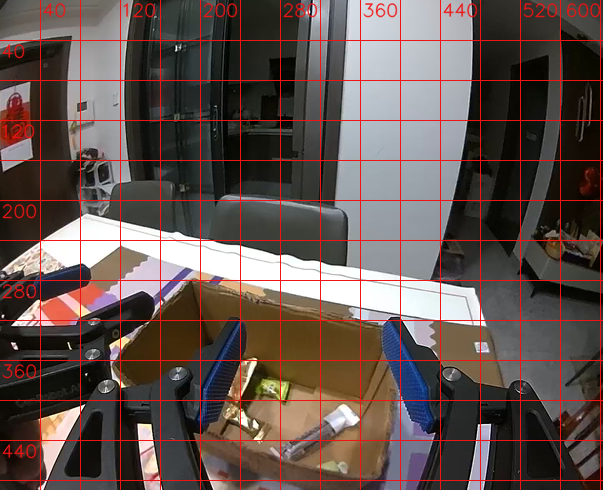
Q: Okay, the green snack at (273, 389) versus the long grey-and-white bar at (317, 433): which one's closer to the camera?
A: long grey-and-white bar
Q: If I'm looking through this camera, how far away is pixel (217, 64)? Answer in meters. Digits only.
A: 1.21
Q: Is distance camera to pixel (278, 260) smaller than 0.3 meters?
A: no
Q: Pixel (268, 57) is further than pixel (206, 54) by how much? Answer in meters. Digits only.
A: 1.56
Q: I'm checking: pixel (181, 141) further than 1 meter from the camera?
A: yes
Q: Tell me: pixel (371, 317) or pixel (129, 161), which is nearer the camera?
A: pixel (371, 317)
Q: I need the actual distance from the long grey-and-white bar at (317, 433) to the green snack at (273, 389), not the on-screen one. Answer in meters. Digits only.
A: 0.08
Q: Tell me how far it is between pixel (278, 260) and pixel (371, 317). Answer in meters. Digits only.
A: 0.25
